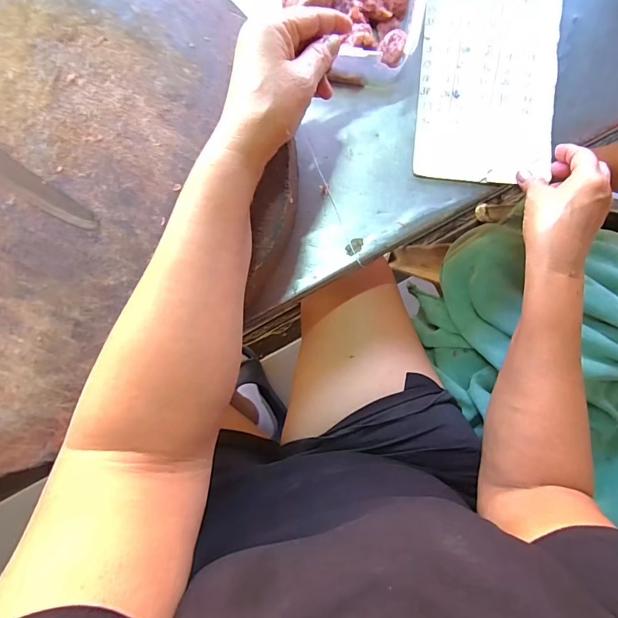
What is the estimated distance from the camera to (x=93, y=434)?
27.2cm

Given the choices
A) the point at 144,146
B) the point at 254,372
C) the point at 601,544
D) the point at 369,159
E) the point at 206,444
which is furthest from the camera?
the point at 254,372

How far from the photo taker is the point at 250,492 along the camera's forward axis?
15.02 inches

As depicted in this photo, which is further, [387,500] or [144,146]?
[144,146]

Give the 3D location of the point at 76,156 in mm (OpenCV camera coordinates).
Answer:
(-186, -126, 343)

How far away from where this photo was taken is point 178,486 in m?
0.283

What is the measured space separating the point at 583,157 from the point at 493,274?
0.646 ft

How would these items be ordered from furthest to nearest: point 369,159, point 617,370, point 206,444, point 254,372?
point 254,372 → point 617,370 → point 369,159 → point 206,444

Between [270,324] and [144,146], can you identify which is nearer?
[144,146]

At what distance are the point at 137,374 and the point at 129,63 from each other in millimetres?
256

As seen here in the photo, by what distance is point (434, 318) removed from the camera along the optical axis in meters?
0.559

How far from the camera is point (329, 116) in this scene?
0.424 meters

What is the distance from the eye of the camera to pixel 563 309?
328 mm

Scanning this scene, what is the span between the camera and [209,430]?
0.303m

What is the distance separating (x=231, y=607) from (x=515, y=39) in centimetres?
54.9

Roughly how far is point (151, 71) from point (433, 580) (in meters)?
0.407

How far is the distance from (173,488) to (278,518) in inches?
3.41

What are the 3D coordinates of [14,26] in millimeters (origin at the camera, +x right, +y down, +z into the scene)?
(-234, -229, 337)

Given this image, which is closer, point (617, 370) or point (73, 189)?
point (73, 189)

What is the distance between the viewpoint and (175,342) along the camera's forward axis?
0.275 meters

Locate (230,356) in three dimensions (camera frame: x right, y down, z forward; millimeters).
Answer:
(-54, 33, 301)

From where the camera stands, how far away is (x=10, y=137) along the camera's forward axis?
0.343m

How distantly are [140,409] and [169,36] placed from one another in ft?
0.972
